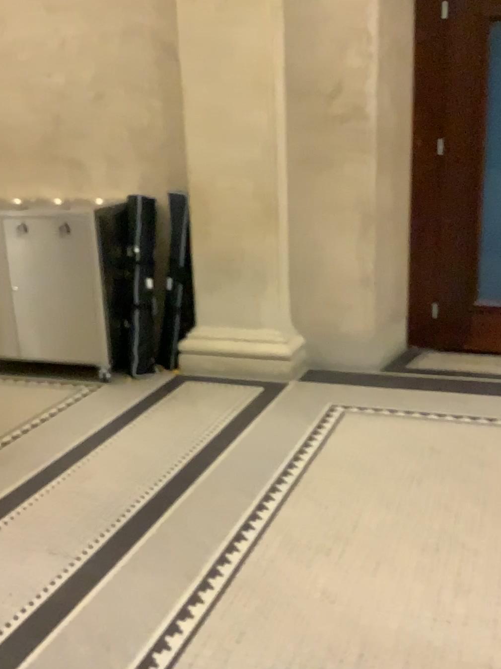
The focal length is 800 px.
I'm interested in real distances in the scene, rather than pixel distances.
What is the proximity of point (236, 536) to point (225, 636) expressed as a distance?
596 millimetres

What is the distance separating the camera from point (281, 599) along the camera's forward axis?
2504 mm

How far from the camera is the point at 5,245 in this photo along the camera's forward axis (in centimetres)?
466

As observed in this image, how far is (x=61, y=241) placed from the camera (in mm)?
4638

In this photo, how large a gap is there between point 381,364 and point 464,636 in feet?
8.54

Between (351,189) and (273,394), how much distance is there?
1239mm

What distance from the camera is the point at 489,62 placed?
457 centimetres

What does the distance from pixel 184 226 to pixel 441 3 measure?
196 centimetres

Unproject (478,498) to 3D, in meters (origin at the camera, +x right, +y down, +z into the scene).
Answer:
(0.89, 0.64, 3.10)

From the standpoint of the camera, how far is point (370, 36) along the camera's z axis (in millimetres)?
4350

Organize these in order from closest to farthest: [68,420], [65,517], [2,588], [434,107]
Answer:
[2,588] < [65,517] < [68,420] < [434,107]

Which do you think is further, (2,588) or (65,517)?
(65,517)

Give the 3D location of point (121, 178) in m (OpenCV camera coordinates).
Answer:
(-0.81, -0.98, 5.02)

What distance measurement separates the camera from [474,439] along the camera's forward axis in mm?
3690

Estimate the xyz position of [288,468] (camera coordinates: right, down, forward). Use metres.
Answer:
(0.17, 0.59, 3.47)

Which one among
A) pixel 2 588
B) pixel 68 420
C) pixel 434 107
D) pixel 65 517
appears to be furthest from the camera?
pixel 434 107

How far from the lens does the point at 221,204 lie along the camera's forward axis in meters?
4.57

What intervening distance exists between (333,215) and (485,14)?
142 centimetres

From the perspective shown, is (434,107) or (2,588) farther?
(434,107)

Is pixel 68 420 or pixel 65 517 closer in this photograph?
pixel 65 517

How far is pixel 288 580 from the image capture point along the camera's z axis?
2605mm

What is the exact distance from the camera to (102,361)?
4.79 meters

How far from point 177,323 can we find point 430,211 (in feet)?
5.56
